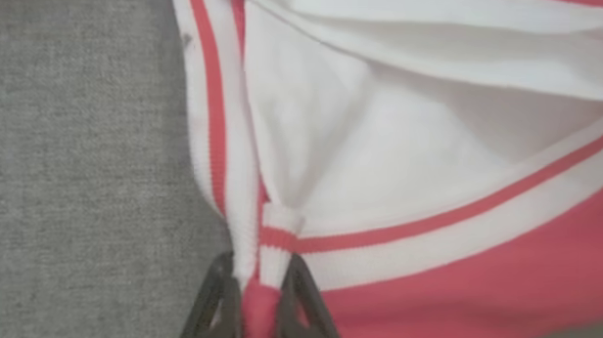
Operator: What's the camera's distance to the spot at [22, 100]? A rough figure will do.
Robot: 123 millimetres
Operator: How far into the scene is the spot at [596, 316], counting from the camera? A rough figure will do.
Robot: 145 millimetres
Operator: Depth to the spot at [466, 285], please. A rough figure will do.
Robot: 134 millimetres
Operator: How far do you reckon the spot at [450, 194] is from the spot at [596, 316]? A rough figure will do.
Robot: 58 millimetres
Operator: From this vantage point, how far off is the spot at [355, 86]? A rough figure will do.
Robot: 141 millimetres
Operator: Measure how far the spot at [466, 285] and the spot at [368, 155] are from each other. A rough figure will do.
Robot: 45 millimetres
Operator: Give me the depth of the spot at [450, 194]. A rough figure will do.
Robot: 143 millimetres
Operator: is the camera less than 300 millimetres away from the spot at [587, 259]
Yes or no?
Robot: Yes
